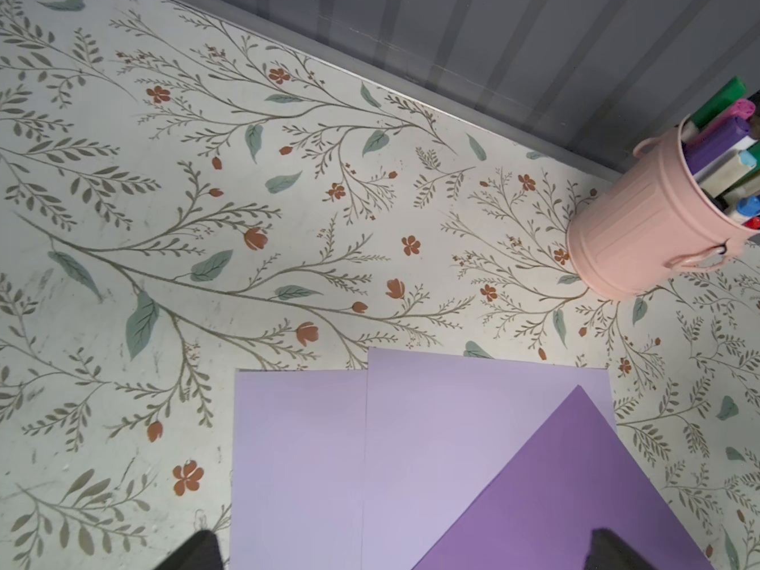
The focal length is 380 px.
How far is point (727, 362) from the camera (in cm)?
37.7
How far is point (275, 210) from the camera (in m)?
0.29
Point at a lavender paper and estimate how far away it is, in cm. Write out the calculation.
Location: (298, 493)
Edge pixels: (231, 520), (363, 523)
Size in the image = √((363 − 231)² + (523 − 520)²) = 132 px
Real size ≈ 7.8 cm
Distance = focal length × real size ÷ size in the image = 380 × 7.8 ÷ 132 = 22.5 cm
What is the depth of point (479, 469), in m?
0.27
